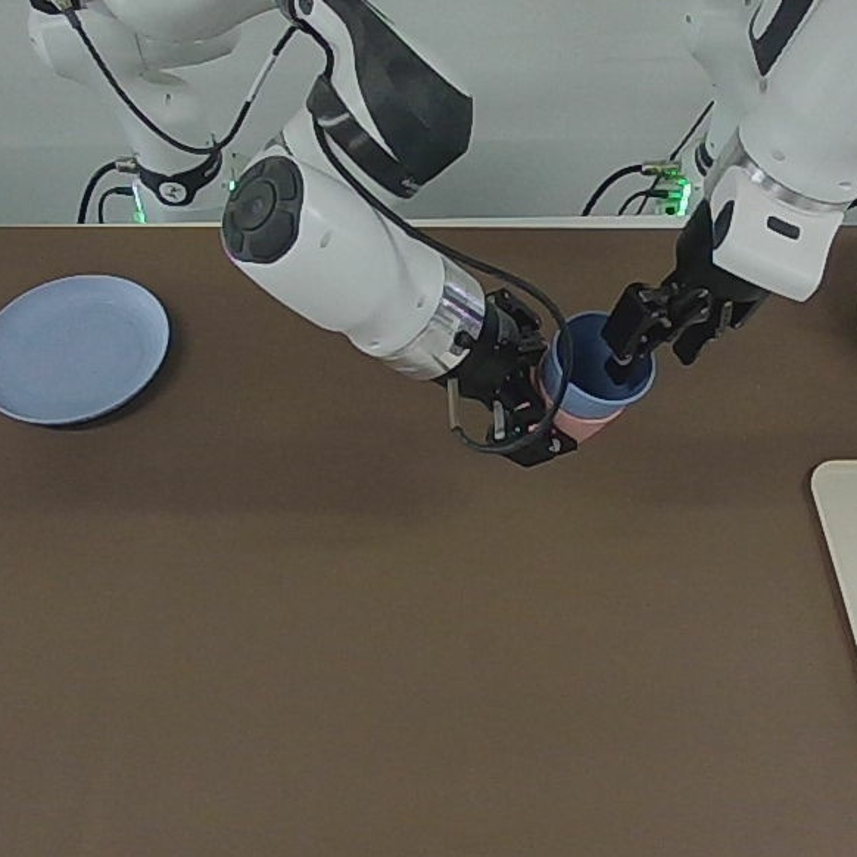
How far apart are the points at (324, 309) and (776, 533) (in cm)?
61.9
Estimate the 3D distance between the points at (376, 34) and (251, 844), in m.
0.673
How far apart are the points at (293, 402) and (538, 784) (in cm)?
50.4
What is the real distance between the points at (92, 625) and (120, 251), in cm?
53.0
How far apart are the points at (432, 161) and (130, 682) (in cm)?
59.1
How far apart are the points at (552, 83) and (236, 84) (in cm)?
62.2
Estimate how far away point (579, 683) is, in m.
0.879
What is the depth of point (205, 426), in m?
1.046
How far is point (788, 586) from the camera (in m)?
0.942
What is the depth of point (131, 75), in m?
1.131
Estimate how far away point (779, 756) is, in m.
0.844
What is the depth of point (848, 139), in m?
0.518
